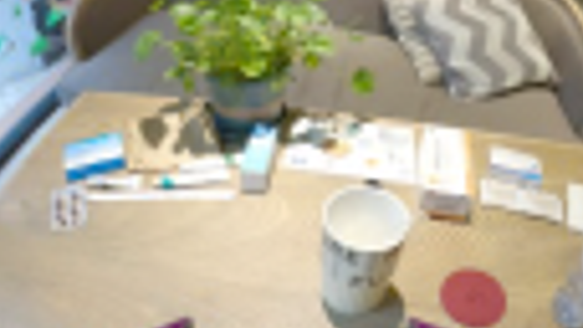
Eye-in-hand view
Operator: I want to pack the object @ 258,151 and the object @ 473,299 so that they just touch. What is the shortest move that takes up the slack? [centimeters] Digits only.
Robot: 28.0
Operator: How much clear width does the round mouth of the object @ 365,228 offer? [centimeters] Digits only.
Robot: 8.5
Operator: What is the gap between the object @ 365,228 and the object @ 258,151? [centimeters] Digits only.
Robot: 16.7
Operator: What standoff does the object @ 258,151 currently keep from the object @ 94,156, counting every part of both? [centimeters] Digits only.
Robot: 19.6
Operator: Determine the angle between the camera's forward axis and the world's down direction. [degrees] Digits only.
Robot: 50
